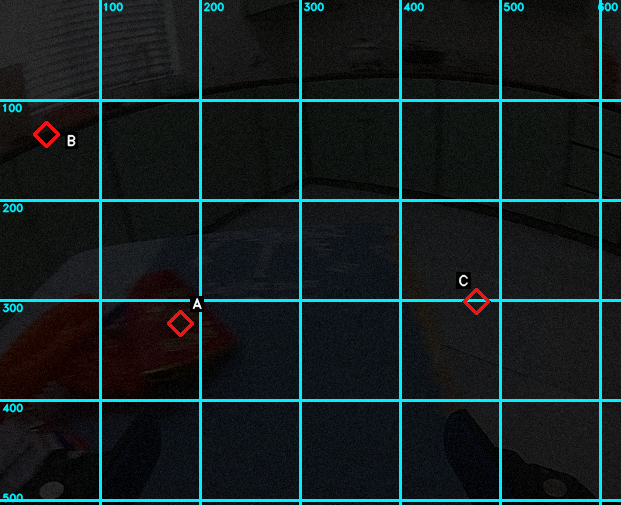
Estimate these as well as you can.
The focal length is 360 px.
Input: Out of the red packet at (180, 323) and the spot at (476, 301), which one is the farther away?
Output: the spot at (476, 301)
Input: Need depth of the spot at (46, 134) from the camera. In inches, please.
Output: 43.6 inches
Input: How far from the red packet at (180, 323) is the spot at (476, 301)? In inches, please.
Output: 45.3 inches
